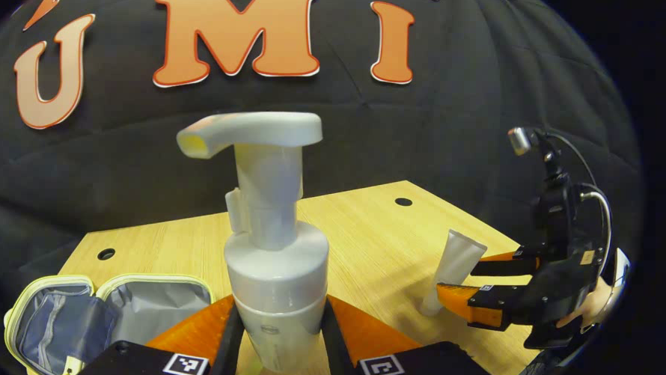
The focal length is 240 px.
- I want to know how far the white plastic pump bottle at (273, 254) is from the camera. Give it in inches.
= 3.6
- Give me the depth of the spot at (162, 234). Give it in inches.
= 20.0
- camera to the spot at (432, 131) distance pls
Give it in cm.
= 82.7
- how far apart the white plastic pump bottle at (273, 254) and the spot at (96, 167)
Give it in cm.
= 61.1
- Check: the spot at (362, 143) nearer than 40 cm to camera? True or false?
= False
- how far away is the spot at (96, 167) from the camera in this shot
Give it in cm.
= 36.4
